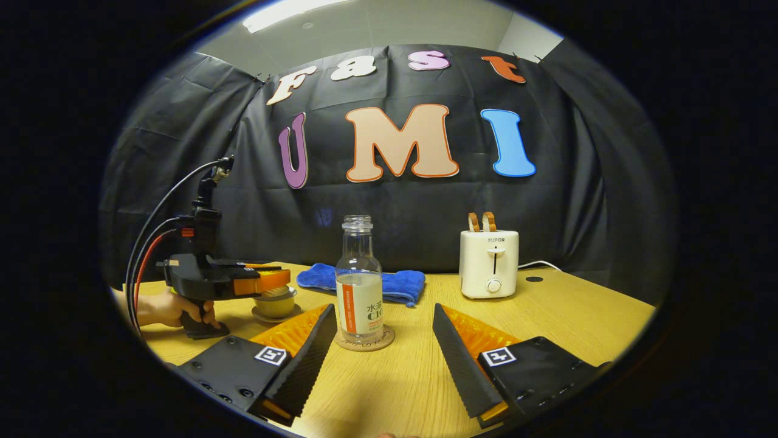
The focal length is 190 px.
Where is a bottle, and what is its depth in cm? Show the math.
Location: (357, 268)
Endpoints: (336, 280), (381, 278)
Size in the image = sqrt((381 - 336)^2 + (280 - 278)^2) = 45 px
Real size: about 5.8 cm
Distance from the camera = focal length * real size / size in the image = 190 * 5.8 / 45 = 24.5 cm
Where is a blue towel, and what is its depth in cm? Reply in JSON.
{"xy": [403, 283], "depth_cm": 45.6}
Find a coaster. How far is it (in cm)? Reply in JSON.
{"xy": [387, 336], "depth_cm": 26.1}
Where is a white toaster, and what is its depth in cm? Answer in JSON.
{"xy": [487, 247], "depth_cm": 36.6}
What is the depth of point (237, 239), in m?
0.76
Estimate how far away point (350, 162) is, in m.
0.64
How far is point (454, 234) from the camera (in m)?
0.60
